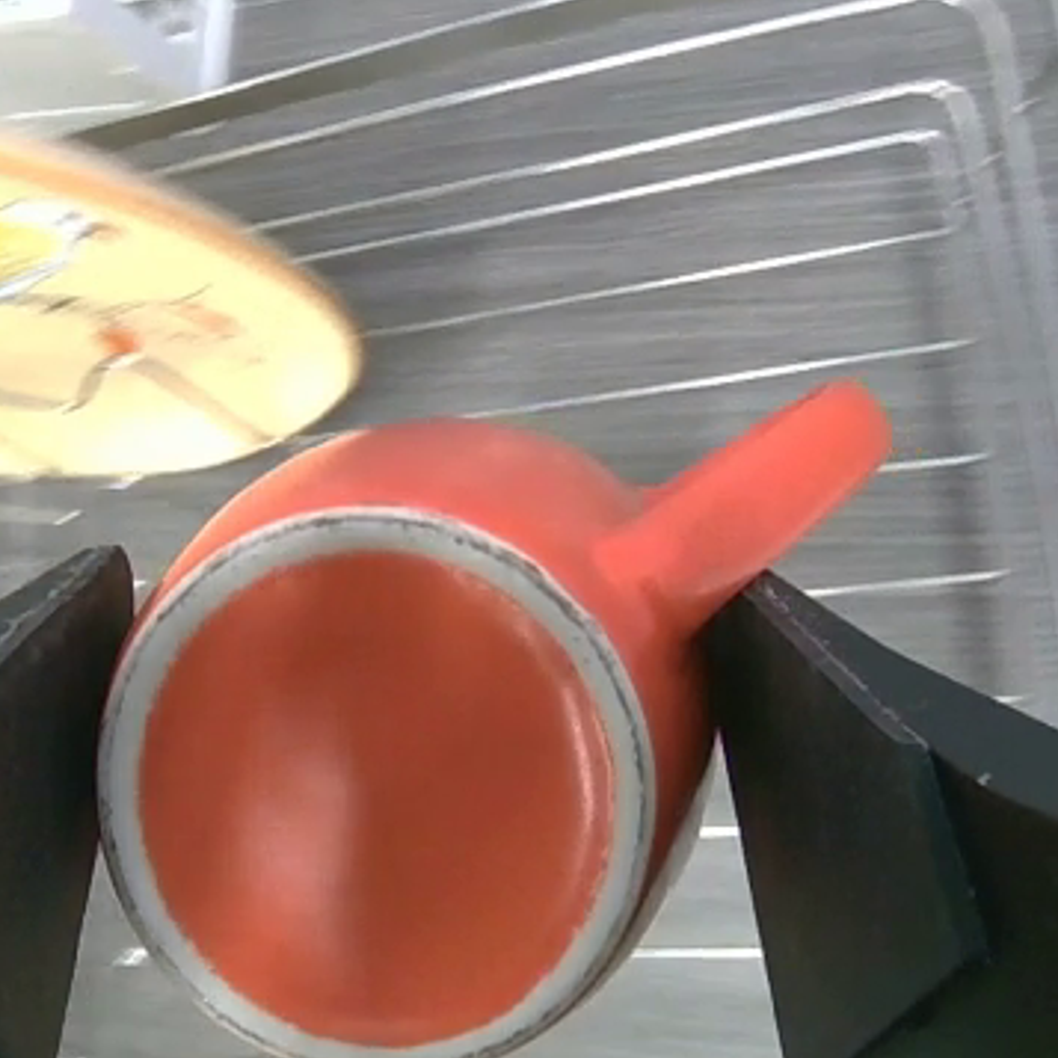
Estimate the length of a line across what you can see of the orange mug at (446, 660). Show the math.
Physical size ≈ 6.0 cm
Opposite edges: (195, 537), (703, 786)
Size in pixels = √((703 - 195)² + (786 - 537)²) = 566 px
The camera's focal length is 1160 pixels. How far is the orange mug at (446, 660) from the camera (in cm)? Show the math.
Depth = focal length × physical size / size in pixels = 1160 × 6.0 / 566 = 12.3 cm
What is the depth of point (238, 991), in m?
0.115
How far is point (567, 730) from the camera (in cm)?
11.1
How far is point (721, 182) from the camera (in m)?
0.347
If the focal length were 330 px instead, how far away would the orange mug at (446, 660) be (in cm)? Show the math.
Depth = focal length × physical size / size in pixels = 330 × 6.0 / 566 = 3.5 cm
